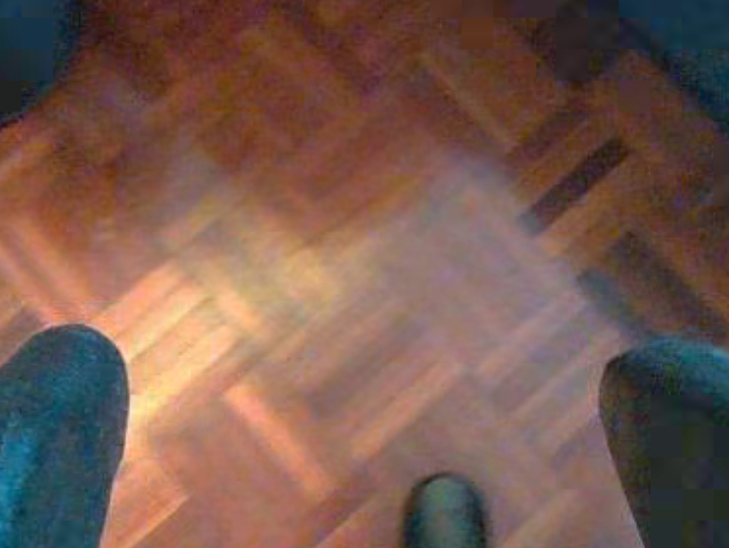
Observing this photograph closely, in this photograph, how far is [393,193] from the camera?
744 mm

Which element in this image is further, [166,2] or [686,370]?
[166,2]

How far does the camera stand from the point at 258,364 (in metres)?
0.694

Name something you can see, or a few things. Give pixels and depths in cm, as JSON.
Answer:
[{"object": "parquet floor", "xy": [264, 254], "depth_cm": 72.3}]

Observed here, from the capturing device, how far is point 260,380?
27.19 inches

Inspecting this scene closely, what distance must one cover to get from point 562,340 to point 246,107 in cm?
36.3

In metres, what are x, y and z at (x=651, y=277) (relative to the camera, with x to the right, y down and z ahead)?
(0.254, 0.004, 0.730)

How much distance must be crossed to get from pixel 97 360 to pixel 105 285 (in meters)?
0.652

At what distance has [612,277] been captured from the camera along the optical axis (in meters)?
0.730

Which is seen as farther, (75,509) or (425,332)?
(425,332)

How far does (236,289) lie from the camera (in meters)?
0.711

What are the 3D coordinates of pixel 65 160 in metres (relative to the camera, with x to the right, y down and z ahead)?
(-0.282, -0.107, 0.737)

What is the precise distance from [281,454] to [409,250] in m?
0.217

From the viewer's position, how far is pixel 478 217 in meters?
0.743

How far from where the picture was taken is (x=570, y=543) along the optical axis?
2.171 ft

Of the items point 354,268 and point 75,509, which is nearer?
point 75,509

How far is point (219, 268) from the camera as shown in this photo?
71.7cm

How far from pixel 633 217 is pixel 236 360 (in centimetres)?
38.2
